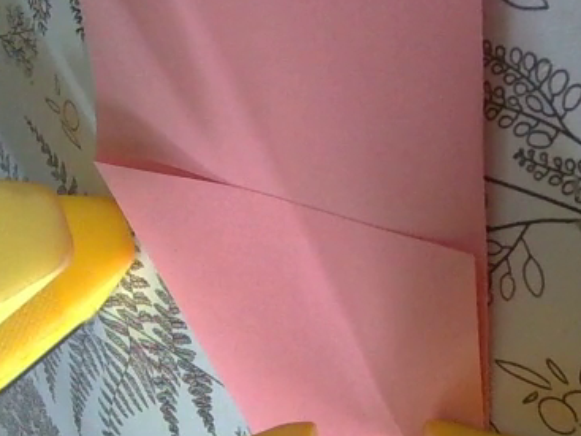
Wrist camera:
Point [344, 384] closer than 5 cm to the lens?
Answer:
nope
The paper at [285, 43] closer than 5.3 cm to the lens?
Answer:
nope
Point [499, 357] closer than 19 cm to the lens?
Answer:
yep
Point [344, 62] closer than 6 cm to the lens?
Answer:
nope
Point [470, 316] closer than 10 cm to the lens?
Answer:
yep
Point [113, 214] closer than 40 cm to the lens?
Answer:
yep
